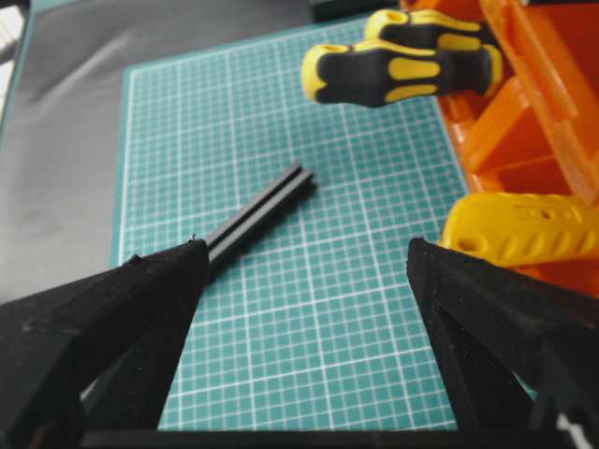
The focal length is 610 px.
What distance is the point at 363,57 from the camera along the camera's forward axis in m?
0.274

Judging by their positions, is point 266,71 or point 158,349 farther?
point 266,71

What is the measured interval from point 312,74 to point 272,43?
30.1 centimetres

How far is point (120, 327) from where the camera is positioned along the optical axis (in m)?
0.099

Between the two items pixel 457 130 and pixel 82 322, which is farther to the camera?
pixel 457 130

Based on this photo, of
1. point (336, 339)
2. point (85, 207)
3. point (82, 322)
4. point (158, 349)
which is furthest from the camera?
point (85, 207)

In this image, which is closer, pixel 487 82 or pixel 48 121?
pixel 487 82

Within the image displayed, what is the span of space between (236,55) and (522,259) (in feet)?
1.280

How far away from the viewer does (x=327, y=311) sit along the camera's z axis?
0.408 meters

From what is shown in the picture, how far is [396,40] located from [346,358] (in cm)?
19.9

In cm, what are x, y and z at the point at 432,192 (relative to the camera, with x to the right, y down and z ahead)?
(9.9, -3.0, 44.0)

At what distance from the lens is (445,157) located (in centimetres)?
45.4

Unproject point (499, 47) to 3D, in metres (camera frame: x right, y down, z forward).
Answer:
(0.098, -0.090, 0.294)

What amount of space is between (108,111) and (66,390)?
512 mm

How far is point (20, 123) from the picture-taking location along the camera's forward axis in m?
0.572

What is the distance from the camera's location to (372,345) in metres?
0.390

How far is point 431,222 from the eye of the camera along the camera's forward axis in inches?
16.83

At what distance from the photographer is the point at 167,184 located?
49.6 centimetres

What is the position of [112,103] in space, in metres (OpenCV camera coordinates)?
(-0.169, -0.120, 0.561)

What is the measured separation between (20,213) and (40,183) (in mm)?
32

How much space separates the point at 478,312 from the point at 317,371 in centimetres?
29.0

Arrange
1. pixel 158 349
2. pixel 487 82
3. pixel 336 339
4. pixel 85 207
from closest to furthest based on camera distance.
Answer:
pixel 158 349 < pixel 487 82 < pixel 336 339 < pixel 85 207

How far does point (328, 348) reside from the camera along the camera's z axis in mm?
394
